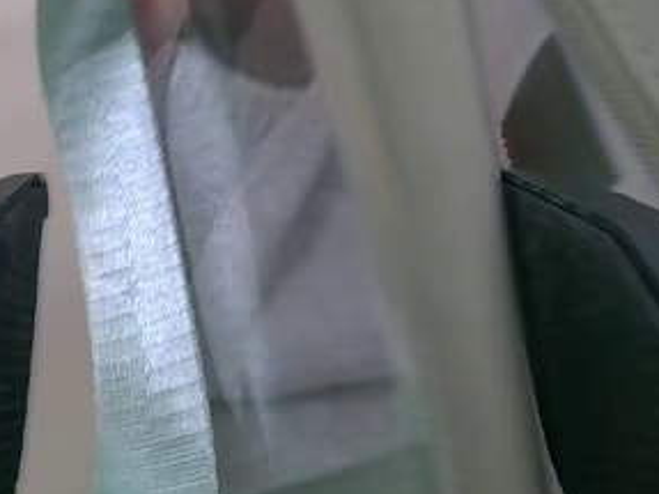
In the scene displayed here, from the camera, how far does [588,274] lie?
0.260ft

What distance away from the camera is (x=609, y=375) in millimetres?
77

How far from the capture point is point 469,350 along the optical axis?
8.5 centimetres

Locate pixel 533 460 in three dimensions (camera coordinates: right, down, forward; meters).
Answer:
(0.017, 0.018, 0.085)

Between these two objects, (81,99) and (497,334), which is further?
(81,99)

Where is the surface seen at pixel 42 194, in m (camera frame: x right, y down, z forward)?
(-0.034, -0.006, 0.103)

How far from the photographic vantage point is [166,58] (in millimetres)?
132

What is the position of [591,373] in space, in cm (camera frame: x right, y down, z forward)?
(2.1, 1.0, 7.9)

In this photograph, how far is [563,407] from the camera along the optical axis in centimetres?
8.4

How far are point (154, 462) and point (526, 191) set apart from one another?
7.2cm

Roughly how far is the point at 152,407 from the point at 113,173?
3.6 cm

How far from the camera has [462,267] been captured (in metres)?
0.086

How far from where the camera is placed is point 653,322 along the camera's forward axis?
72 millimetres

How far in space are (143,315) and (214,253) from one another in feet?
0.060

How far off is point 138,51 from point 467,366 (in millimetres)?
76

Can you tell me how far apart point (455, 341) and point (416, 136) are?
1.9 centimetres

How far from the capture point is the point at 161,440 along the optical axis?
0.432 ft

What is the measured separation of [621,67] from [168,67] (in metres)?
0.063

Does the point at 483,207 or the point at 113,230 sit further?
the point at 113,230

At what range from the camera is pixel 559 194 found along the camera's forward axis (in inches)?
3.35
